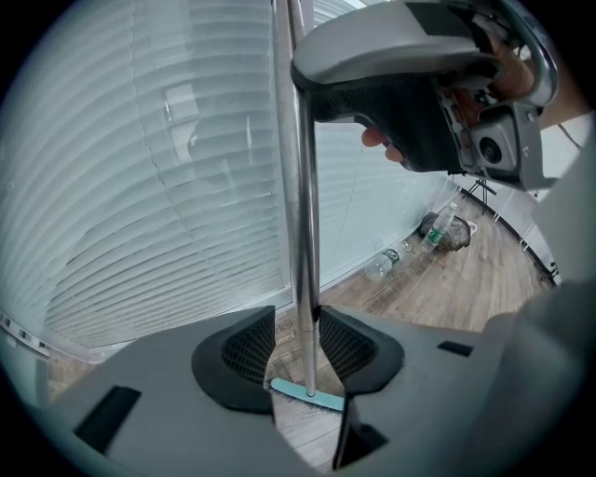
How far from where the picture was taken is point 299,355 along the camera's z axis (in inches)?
14.99

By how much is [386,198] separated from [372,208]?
2.81 inches

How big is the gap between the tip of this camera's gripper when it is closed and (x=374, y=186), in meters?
0.39

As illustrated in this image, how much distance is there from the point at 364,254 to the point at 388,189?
298 mm

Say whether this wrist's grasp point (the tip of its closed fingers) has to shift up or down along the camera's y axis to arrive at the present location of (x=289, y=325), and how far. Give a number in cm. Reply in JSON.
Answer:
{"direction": "down", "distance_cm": 25.5}

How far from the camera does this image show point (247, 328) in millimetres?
75

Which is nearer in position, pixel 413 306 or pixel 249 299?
pixel 249 299

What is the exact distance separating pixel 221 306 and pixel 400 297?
27.79 inches

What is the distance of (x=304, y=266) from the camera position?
10.0 cm

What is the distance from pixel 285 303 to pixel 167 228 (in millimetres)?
410

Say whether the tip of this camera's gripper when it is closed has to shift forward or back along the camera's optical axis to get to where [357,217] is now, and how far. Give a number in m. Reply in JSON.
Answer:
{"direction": "forward", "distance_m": 0.291}

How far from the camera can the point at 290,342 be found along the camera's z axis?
410 millimetres

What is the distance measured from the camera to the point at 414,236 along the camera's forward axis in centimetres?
80.2

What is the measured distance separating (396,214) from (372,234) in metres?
0.17

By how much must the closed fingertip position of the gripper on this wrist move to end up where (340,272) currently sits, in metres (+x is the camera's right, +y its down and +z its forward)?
(0.164, 0.086, 0.446)

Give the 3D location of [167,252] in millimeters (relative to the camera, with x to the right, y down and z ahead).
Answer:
(-239, 24, 201)

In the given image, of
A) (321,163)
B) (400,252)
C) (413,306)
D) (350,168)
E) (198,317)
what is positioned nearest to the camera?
(321,163)

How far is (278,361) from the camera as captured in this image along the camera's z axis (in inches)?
14.36

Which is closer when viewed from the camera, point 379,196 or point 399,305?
point 379,196

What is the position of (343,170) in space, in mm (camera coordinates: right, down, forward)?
(96, -148, 278)

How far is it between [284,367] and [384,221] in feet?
2.07

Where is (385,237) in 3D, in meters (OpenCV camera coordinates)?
(0.406, -0.007, 0.600)

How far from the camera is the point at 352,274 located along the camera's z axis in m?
0.61

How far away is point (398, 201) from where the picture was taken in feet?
1.58

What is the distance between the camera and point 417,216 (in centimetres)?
73.9

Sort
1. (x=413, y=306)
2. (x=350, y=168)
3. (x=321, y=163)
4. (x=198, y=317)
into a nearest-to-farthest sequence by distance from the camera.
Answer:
1. (x=321, y=163)
2. (x=350, y=168)
3. (x=198, y=317)
4. (x=413, y=306)

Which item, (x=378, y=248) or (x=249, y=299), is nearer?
(x=249, y=299)
